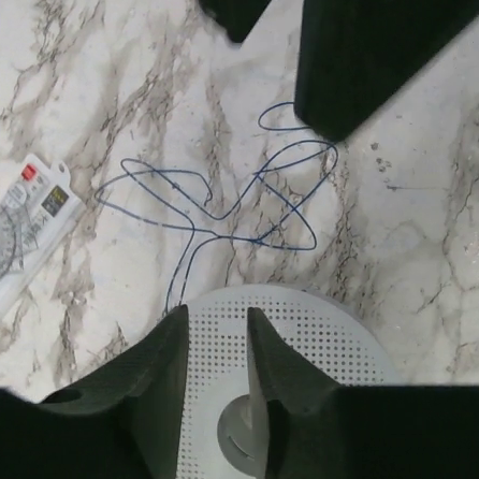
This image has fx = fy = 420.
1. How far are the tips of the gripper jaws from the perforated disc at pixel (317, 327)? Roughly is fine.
135 mm
